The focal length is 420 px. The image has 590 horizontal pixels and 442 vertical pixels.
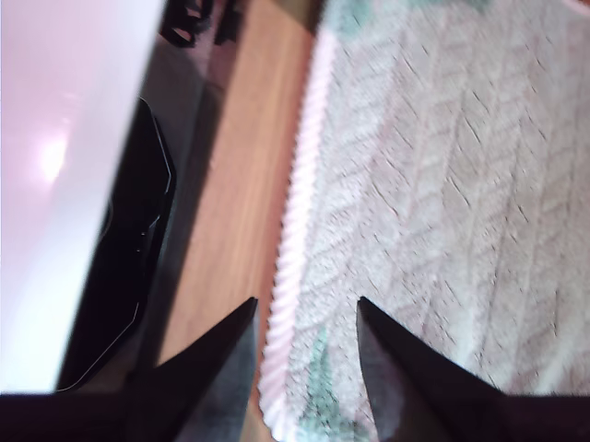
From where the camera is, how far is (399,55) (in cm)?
21.1

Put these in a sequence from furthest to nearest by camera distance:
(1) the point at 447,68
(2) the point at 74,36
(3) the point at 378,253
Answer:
(1) the point at 447,68 → (3) the point at 378,253 → (2) the point at 74,36

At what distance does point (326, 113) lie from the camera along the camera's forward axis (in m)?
0.191

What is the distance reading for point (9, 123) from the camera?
14.5 centimetres

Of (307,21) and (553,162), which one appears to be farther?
(553,162)

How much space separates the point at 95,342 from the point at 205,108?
0.322 ft

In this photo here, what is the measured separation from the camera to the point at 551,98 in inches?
9.89

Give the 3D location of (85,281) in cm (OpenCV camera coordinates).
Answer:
(-7.7, 2.1, 14.9)

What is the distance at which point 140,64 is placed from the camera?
16.5 centimetres

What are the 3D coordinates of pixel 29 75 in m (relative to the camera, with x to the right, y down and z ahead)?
(-0.097, -0.052, 0.149)

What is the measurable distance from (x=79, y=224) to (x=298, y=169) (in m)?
0.088

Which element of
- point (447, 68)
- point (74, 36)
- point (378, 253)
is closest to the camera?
point (74, 36)

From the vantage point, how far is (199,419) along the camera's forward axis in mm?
79

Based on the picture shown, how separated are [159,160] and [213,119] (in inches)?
1.12

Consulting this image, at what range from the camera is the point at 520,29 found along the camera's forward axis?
0.822 ft

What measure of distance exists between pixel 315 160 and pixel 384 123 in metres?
0.043

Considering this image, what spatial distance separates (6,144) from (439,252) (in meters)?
0.184

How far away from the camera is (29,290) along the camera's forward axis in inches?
5.57

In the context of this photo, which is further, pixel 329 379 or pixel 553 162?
pixel 553 162

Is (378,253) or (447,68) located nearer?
(378,253)

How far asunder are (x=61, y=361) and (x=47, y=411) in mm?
104

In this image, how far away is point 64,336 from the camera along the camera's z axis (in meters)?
0.144

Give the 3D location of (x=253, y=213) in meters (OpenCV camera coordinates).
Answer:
(-0.020, -0.004, 0.173)
